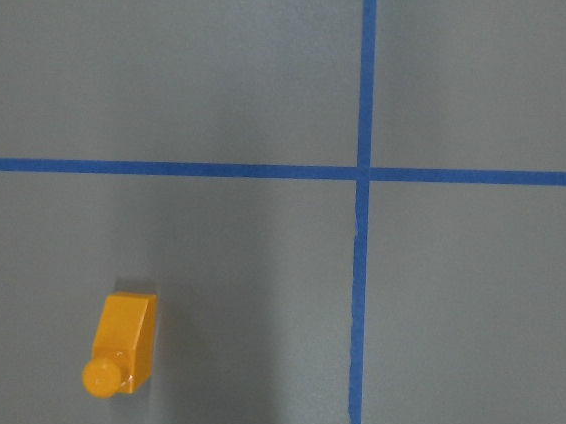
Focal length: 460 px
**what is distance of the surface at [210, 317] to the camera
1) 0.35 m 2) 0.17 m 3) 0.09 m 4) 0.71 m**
1

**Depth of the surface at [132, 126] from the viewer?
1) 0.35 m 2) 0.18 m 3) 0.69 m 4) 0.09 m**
1

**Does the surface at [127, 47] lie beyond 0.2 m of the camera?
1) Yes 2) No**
1

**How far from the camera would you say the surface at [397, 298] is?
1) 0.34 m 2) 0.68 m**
1

